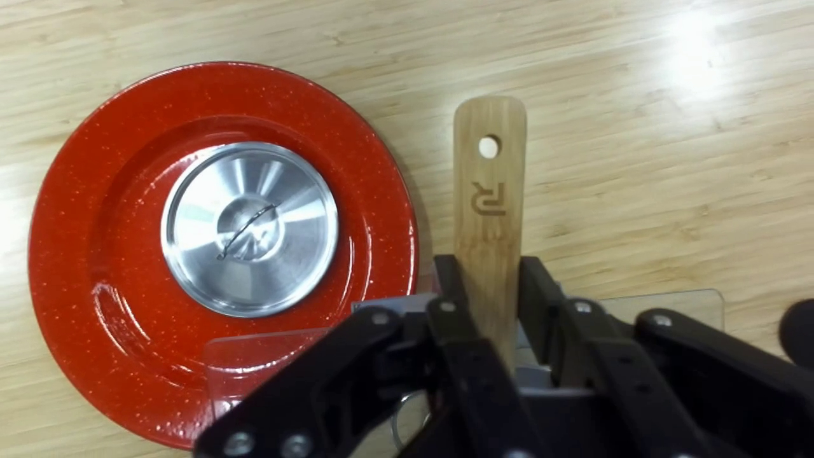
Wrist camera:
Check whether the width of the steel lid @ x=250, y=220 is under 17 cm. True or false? True
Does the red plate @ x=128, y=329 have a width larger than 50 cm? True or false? False
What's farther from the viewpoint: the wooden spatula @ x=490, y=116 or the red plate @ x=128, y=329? the red plate
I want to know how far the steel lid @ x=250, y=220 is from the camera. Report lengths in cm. The camera is 31.6 cm from the steel lid @ x=250, y=220.
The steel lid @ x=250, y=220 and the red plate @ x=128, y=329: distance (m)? About 0.112 m.
